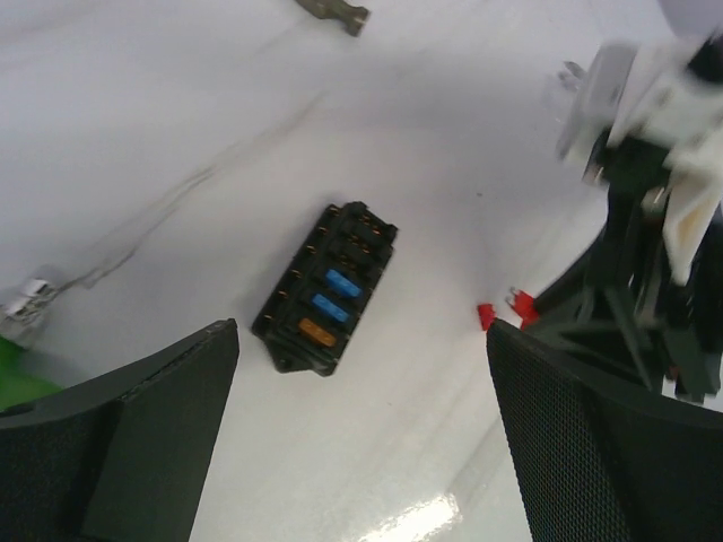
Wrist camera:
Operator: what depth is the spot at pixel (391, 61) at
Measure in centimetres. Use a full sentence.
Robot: The distance between the lens and the spot at pixel (391, 61) is 34.2 centimetres.
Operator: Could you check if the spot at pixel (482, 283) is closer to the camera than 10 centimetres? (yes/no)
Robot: No.
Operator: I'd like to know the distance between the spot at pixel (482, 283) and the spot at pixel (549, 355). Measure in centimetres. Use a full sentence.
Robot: Taking depth into account, the spot at pixel (482, 283) and the spot at pixel (549, 355) are 21.0 centimetres apart.
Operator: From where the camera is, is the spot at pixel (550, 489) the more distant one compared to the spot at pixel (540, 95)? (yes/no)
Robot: No.
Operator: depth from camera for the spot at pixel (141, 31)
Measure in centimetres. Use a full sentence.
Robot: Judging by eye, the spot at pixel (141, 31) is 26.0 centimetres from the camera.
